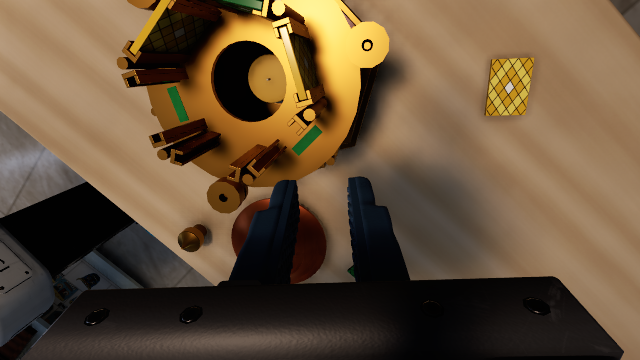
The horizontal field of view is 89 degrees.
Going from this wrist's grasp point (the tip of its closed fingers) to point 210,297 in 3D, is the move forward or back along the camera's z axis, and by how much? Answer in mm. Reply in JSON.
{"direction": "back", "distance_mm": 90}

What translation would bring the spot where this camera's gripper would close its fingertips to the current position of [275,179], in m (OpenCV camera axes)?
(-0.034, -0.008, 0.074)

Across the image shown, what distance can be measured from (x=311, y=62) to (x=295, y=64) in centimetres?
4.4

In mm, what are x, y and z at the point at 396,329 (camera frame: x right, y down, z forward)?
(15, 29, 63)

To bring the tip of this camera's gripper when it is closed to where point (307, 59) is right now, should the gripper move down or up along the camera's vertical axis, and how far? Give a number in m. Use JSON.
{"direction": "up", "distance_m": 0.078}

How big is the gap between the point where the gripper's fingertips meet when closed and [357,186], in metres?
0.023

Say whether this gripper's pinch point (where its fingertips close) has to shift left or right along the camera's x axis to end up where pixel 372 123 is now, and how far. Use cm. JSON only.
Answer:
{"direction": "right", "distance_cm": 5.1}

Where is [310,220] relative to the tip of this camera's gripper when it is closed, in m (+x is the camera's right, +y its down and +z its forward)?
(-0.012, 0.037, 0.201)

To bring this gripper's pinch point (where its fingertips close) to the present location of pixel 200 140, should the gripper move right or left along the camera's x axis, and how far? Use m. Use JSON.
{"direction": "left", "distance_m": 0.077}

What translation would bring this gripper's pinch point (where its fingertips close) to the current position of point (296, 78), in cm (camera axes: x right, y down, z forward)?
(-1.3, -5.8, -0.1)

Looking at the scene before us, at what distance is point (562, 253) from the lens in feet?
1.146

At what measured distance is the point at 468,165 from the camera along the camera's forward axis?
0.332 metres

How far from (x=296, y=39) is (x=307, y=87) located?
0.084 feet

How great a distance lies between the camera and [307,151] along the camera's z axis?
0.745 ft

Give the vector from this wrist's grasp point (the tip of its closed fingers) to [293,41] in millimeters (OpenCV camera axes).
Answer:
(-15, -77, -1)

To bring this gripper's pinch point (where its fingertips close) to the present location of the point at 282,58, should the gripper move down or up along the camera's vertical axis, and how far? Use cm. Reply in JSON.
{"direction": "up", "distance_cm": 8.5}

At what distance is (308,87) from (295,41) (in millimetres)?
24

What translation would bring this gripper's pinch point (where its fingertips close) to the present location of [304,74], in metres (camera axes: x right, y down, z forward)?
(-0.010, -0.063, 0.008)

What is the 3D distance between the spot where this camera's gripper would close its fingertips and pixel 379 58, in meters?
0.088

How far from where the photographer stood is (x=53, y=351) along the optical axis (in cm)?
6.3
